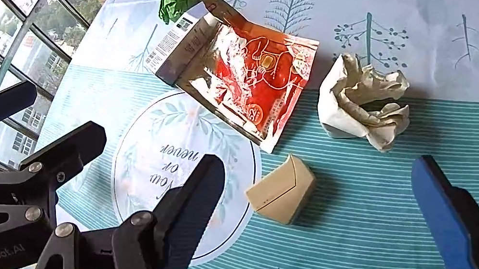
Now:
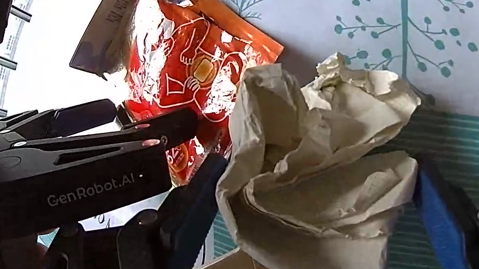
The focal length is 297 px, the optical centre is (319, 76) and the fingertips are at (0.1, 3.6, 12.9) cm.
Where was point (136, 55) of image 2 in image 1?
[221, 62]
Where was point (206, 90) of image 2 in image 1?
[270, 72]
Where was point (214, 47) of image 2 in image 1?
[273, 50]
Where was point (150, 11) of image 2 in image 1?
[229, 36]
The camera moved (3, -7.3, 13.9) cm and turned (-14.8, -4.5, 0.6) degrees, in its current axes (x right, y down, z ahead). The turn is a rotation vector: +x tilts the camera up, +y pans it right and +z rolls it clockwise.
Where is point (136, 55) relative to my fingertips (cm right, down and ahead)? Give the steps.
Match in image 1: (221, 62)
Lens distortion: too large to triangulate
Depth by eye ≈ 17.0 cm
Right of the camera ≈ -12.1 cm
Down from the camera ≈ -1.4 cm
Offset = (right, down, depth) - fingertips = (-12.1, -1.4, 17.0) - (0.1, 3.6, 12.9) = (-12.2, -5.0, 4.1) cm
Is that point where the fingertips would close? no
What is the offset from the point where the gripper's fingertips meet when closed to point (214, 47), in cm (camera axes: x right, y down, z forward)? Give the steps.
Match in image 1: (273, 50)
Lens distortion: small
With the camera's turn undone = (273, 50) rotated by (14.8, 4.5, -0.6) degrees = (294, -30)
Disparity in x = 294 - 214 = 80 px
Pixels from centre = 294 - 319 = -25 px
Depth = (focal length · move right - pixels from centre · move ahead) / disparity = (297 · 3 - (-25) · 13.9) / 80 = (891 - (-347.5)) / 80 = 1238.5 / 80 = 15.5 cm
Right of the camera ≈ -5.8 cm
Down from the camera ≈ -1.5 cm
Offset = (right, down, depth) - fingertips = (-5.8, -1.5, 15.5) - (0.1, 3.6, 12.9) = (-5.9, -5.1, 2.6) cm
Is that point where the fingertips would close? no
